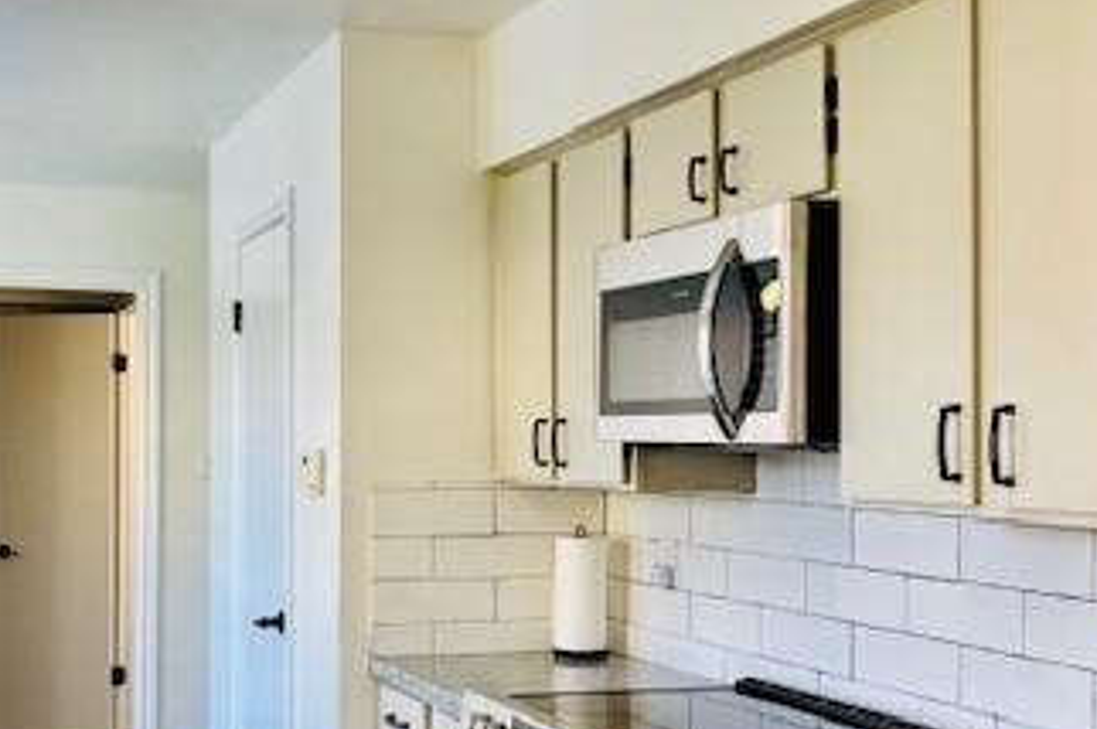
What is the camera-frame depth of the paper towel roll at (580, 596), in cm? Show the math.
Edges: (580, 533), (580, 659)
Real span across the line of sight: about 31.0 cm
Span in pixels = 659 - 533 = 126 px
Focal length: about 1600 px
Depth = focal length * real span / span in pixels = 1600 * 31.0 / 126 = 393.7 cm
